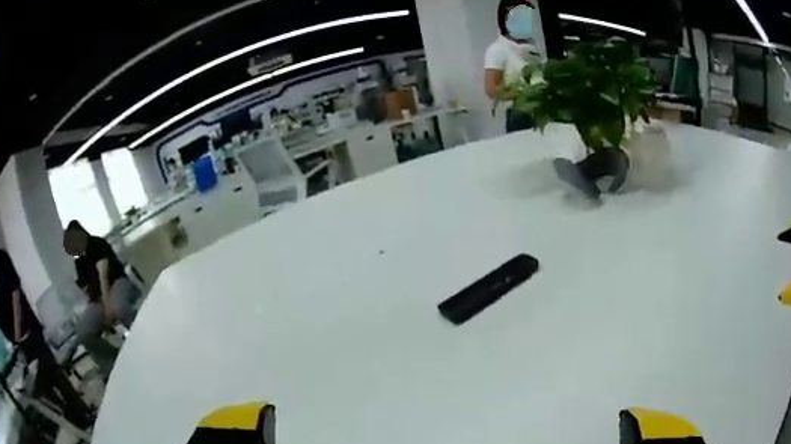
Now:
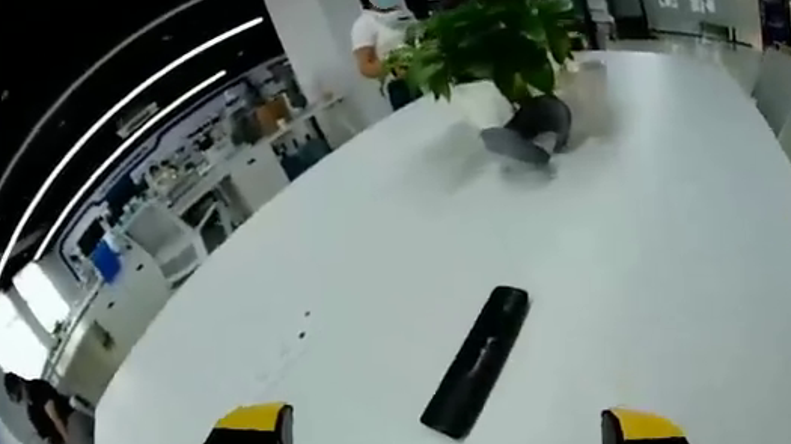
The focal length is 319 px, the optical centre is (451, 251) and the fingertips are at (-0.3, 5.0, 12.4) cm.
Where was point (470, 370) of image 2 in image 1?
[488, 288]
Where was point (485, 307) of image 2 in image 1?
[510, 261]
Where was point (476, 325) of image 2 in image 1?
[501, 268]
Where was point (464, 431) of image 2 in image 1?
[465, 321]
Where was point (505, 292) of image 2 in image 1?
[526, 257]
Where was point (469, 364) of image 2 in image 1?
[488, 285]
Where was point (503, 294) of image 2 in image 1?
[525, 258]
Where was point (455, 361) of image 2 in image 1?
[479, 281]
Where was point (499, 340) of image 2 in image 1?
[511, 280]
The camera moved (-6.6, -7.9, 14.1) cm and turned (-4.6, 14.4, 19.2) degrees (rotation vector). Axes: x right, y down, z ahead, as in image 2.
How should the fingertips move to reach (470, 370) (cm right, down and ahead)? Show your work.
Same point in image 1: (488, 288)
Lens distortion: small
Corrected for the turn = (488, 288) rotated by (4.6, -14.4, -19.2) degrees = (415, 262)
Disparity in y = 262 - 370 = -108 px
Pixels from centre = 262 - 251 = 11 px
Depth = (focal length * move down - pixels from centre * move ahead) / disparity = (319 * (-7.9) - 11 * 14.1) / (-108) = (-2520.1 - 155.1) / (-108) = -2675.2 / (-108) = 24.8 cm
Right of the camera ~ 1.5 cm
Down from the camera ~ 9.8 cm
From the fingertips = (right, down, depth) - fingertips = (1.5, 9.8, 24.8) - (-0.3, 5.0, 12.4) = (1.8, 4.8, 12.4) cm
Between the fingers? no
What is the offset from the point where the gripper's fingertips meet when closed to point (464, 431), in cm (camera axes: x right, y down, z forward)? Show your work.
Same point in image 1: (465, 321)
Lens distortion: too large to triangulate
Estimated depth ~ 22.2 cm
Right of the camera ~ 1.0 cm
Down from the camera ~ 14.1 cm
From the fingertips = (right, down, depth) - fingertips = (1.0, 14.1, 22.2) - (-0.3, 5.0, 12.4) = (1.3, 9.1, 9.8) cm
Between the fingers? no
